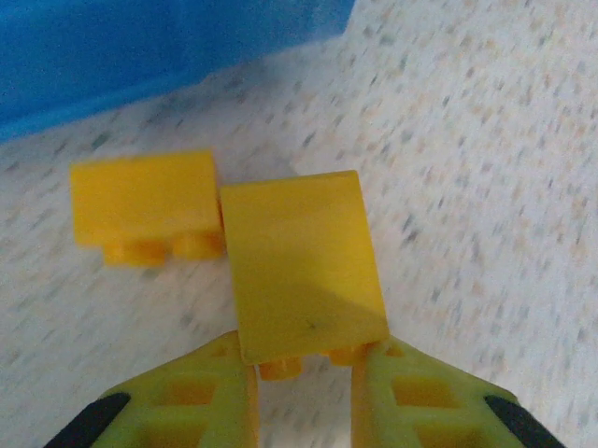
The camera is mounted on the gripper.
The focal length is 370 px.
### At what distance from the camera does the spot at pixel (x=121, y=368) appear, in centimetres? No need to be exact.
~10 centimetres

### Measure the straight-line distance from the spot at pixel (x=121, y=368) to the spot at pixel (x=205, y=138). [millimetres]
~73 millimetres

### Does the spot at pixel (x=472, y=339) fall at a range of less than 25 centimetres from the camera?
Yes

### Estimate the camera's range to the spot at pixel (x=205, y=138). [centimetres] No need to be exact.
~12 centimetres

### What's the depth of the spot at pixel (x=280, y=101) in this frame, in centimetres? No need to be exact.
~12 centimetres

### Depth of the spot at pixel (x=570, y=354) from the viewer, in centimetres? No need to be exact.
~12 centimetres

